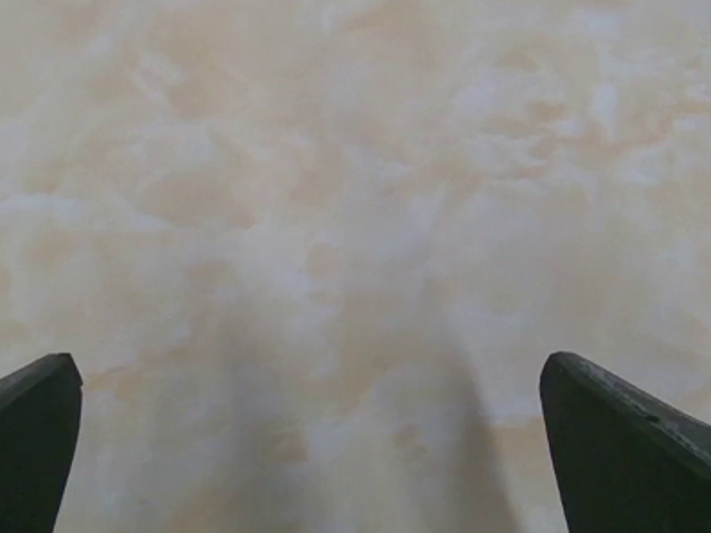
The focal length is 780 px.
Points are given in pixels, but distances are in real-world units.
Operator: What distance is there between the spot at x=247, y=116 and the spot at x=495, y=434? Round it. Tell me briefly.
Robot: 11 cm
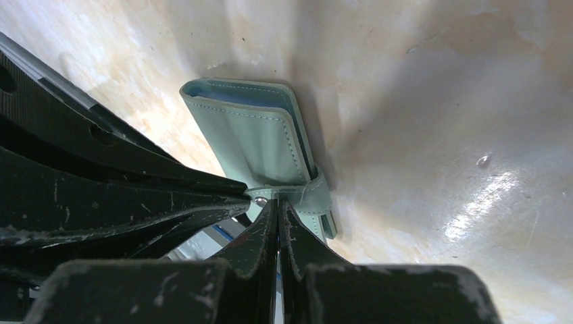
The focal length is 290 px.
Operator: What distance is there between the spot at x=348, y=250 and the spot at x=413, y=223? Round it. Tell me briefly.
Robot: 7 cm
